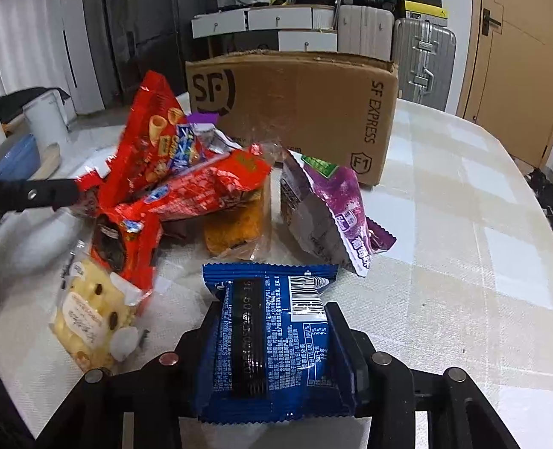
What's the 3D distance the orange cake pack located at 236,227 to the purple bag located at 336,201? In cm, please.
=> It comes to 5.8 centimetres.
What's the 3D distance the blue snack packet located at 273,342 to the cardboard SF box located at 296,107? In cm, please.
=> It comes to 18.2 centimetres.
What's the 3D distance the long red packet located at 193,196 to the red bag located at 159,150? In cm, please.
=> It comes to 5.0 centimetres.
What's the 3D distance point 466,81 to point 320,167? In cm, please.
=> It comes to 225.5 centimetres.
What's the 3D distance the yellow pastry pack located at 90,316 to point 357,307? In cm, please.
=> It comes to 15.8 centimetres.
